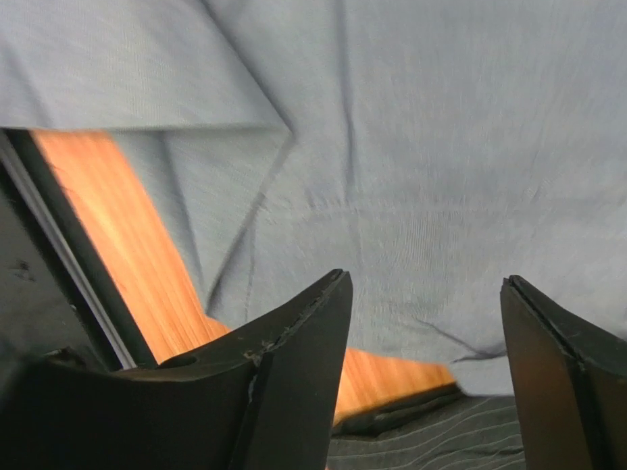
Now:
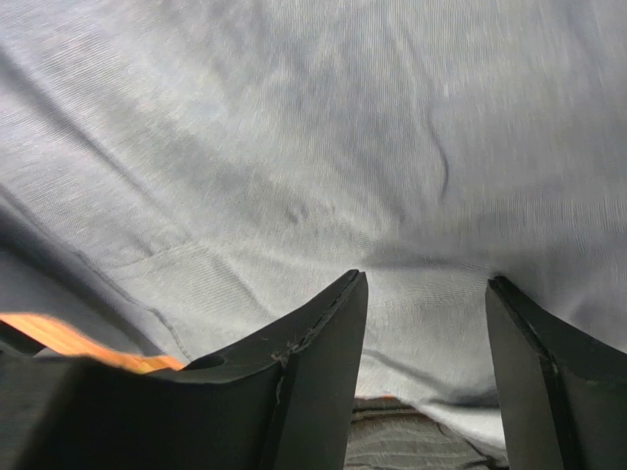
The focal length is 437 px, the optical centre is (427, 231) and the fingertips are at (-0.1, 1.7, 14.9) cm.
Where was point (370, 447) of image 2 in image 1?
[460, 426]
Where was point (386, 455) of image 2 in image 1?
[478, 432]
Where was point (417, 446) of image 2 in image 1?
[505, 415]
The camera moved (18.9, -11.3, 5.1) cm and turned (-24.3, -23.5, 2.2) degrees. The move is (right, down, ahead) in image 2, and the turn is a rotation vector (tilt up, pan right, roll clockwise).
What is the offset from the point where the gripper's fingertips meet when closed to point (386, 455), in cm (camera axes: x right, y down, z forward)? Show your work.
Same point in image 1: (478, 432)
Lens distortion: small
Without the rotation = (478, 432) rotated by (24.3, 23.5, -2.2) degrees = (672, 239)
Shift in x = 672 - 386 = 286 px
Pixels from centre = 672 - 427 = 245 px
Depth = (focal length · move right - pixels from centre · move ahead) / shift = (437 · 18.9 - 245 · 5.1) / 286 = (8259.3 - 1249.5) / 286 = 7009.8 / 286 = 24.5 cm
Right of the camera = (x - centre x) · depth / focal length = (386 - 427) · 24.5 / 437 = -2.3 cm
Down from the camera = (y - centre y) · depth / focal length = (455 - 231) · 24.5 / 437 = 12.6 cm
Offset = (right, down, depth) - fingertips = (-2.3, 12.6, 24.5) - (-0.1, 1.7, 14.9) = (-2.2, 10.9, 9.6) cm
Between the fingers? no
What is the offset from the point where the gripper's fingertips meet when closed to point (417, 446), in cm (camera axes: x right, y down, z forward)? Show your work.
Same point in image 1: (505, 415)
Lens distortion: small
Without the rotation = (505, 415) rotated by (24.3, 23.5, -2.2) degrees = (707, 224)
Shift in x = 707 - 417 = 290 px
Pixels from centre = 707 - 427 = 280 px
Depth = (focal length · move right - pixels from centre · move ahead) / shift = (437 · 18.9 - 280 · 5.1) / 290 = (8259.3 - 1428) / 290 = 6831.3 / 290 = 23.6 cm
Right of the camera = (x - centre x) · depth / focal length = (417 - 427) · 23.6 / 437 = -0.5 cm
Down from the camera = (y - centre y) · depth / focal length = (446 - 231) · 23.6 / 437 = 11.6 cm
Offset = (right, down, depth) - fingertips = (-0.5, 11.6, 23.6) - (-0.1, 1.7, 14.9) = (-0.4, 9.9, 8.7) cm
Between the fingers? no
